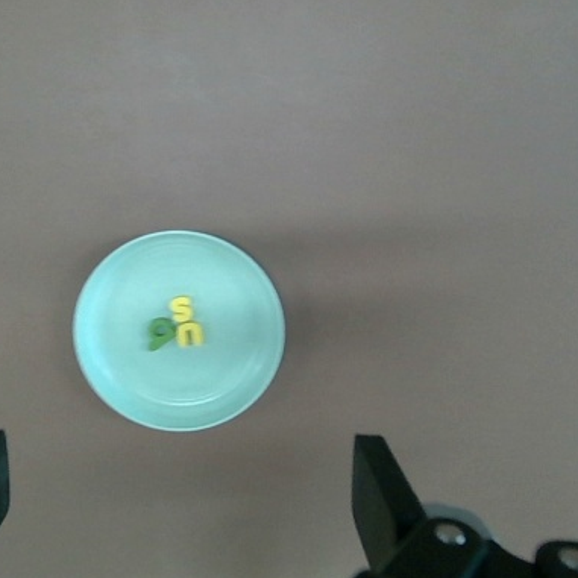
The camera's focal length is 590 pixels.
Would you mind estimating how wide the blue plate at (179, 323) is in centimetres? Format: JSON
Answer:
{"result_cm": 20}
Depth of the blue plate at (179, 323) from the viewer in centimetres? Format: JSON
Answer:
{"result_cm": 58}
